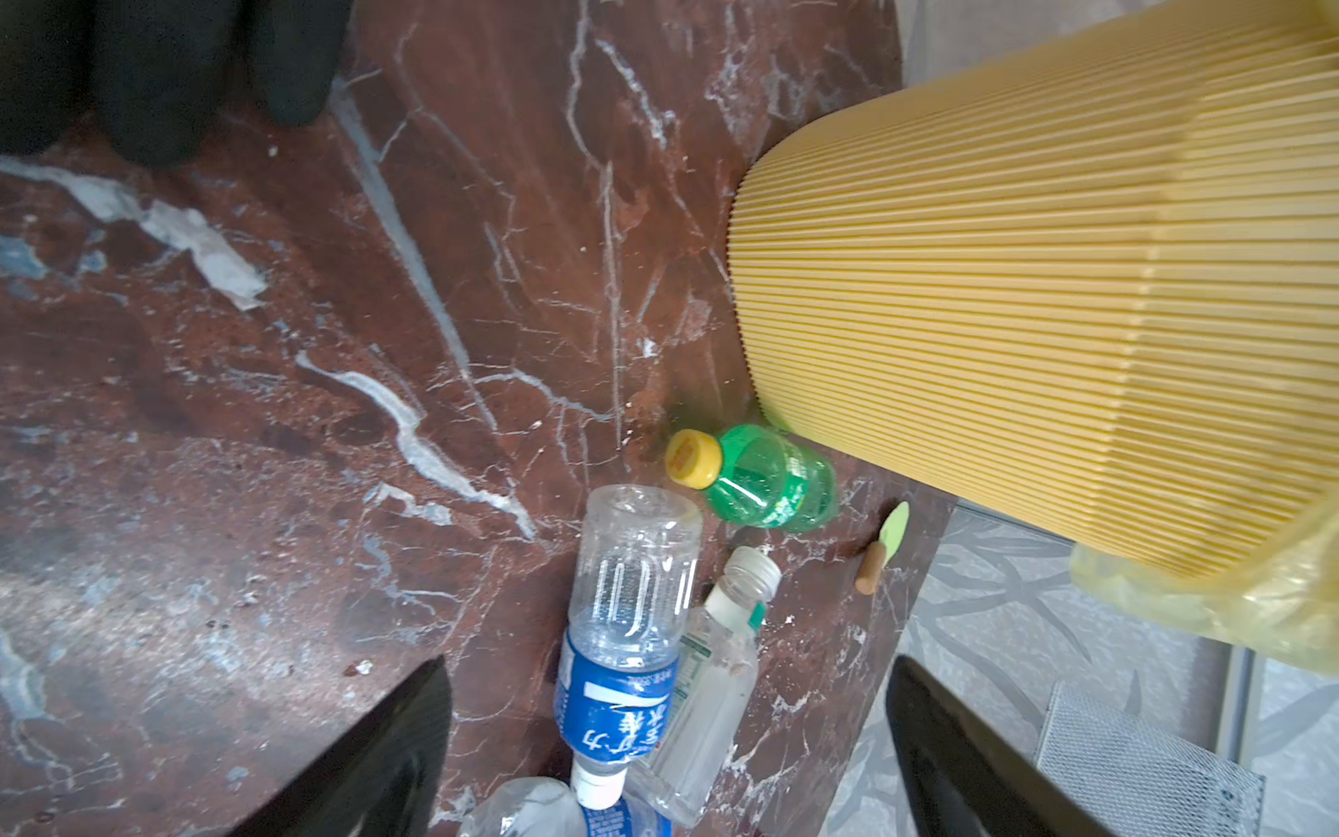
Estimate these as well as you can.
Q1. Give me the width of the yellow cap at pixel [694, 451], please.
A1. 3.2 centimeters

Q2. Estimate, in the real 3D scene, the distance from the yellow cap at pixel [694, 451] to the green bottle at pixel [769, 483].
A2. 5.5 centimeters

Q3. Find which of the black glove and the yellow bin lies farther from the camera.
A3. The yellow bin

